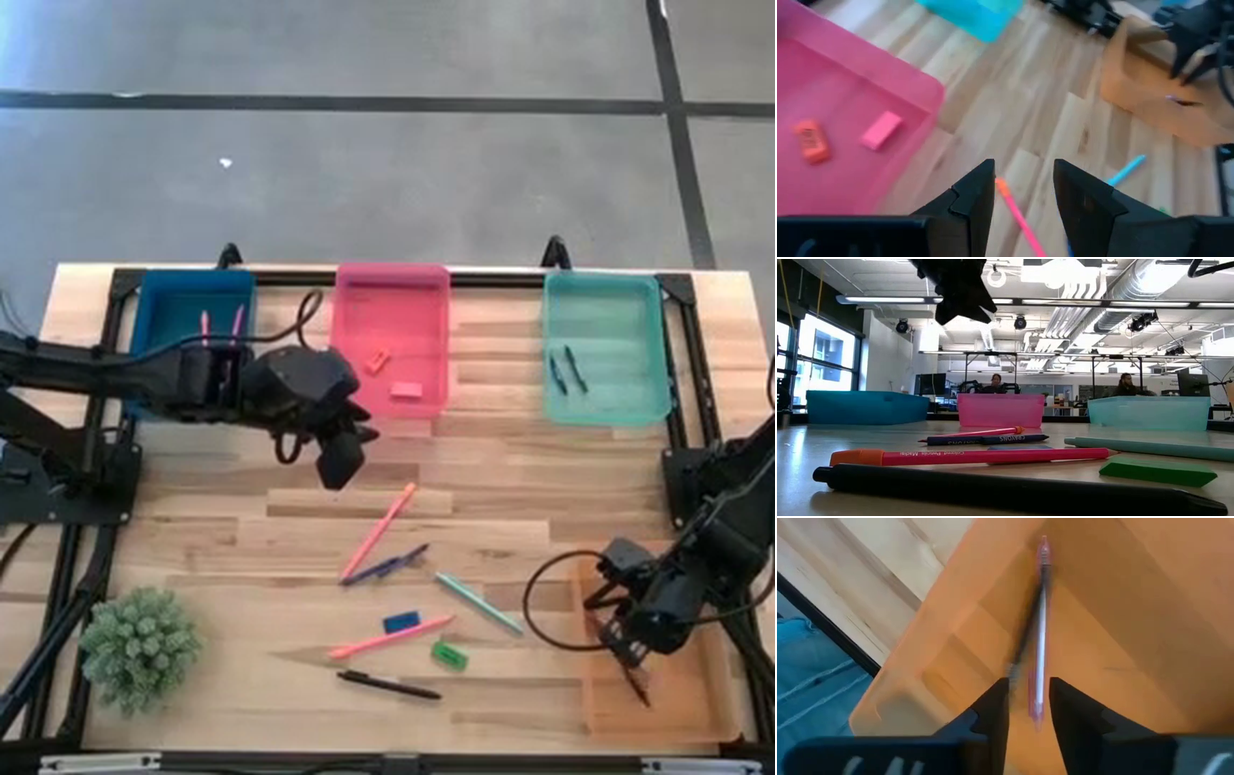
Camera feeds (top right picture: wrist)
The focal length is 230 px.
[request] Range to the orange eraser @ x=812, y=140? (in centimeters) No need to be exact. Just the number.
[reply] 26
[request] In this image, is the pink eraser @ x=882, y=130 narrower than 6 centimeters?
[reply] yes
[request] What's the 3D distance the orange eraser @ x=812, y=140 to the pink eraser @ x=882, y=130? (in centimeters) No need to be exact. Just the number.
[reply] 7
